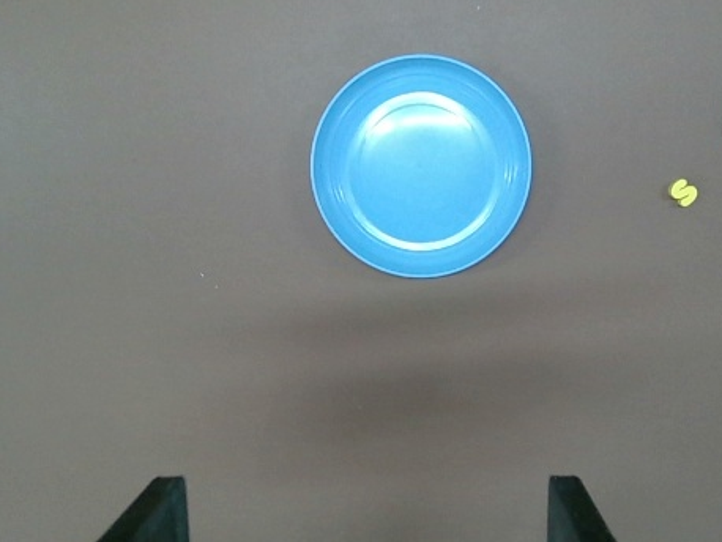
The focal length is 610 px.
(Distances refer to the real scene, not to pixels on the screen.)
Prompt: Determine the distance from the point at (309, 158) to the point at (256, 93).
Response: 0.076 m

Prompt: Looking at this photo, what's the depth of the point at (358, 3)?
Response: 0.545 m

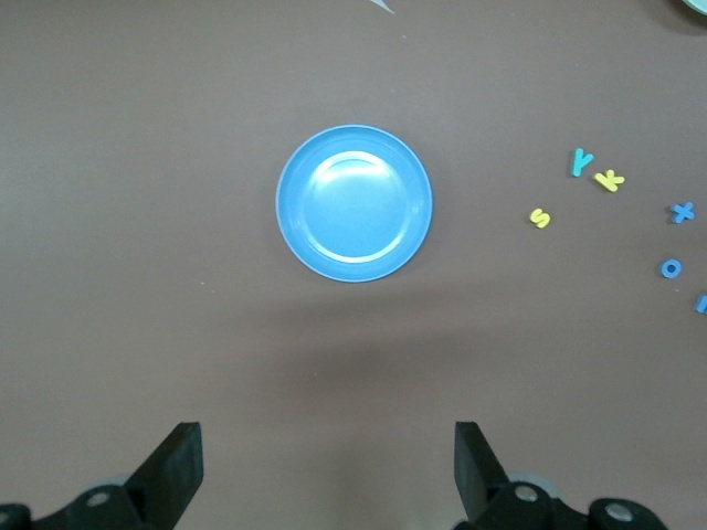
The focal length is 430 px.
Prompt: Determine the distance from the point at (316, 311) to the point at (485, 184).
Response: 0.282 m

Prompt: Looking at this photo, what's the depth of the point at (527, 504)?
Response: 0.100 m

